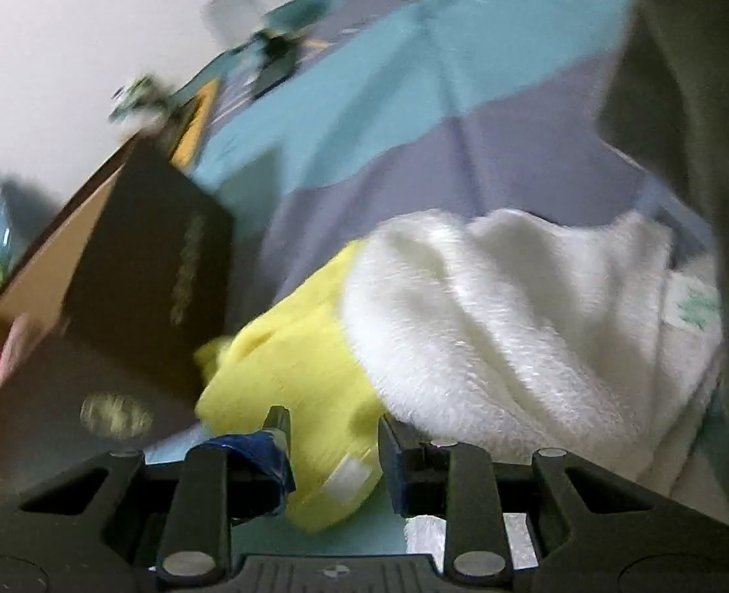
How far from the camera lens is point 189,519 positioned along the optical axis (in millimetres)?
63

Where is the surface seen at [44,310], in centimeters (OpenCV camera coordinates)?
(-34.8, 1.5, 45.8)

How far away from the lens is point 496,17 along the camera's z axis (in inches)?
13.06

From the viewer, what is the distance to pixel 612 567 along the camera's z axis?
5.2 centimetres

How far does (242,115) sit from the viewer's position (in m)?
0.542

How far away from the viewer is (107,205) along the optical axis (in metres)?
0.271

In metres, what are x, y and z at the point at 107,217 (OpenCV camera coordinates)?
(-0.154, -0.048, 0.266)

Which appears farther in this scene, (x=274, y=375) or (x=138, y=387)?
(x=138, y=387)

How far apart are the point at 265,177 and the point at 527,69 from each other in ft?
0.766

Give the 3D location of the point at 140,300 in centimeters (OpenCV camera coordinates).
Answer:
(-12.8, 0.2, 26.3)

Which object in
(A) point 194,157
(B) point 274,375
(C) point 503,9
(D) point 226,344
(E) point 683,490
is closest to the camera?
(E) point 683,490

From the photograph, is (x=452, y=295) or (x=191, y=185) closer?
(x=452, y=295)

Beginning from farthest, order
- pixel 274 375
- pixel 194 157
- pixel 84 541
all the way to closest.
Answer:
pixel 194 157
pixel 274 375
pixel 84 541

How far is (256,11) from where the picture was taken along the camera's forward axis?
512 millimetres

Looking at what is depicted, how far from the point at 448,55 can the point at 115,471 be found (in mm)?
361

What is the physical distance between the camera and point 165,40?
63.3 cm

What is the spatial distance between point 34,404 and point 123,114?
568 millimetres

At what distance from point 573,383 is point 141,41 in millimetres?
763

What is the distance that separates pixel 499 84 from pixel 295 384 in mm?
228

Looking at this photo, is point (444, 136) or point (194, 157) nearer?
point (444, 136)

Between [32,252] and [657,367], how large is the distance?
518mm

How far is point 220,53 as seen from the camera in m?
0.663

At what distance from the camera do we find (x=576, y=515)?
63 mm
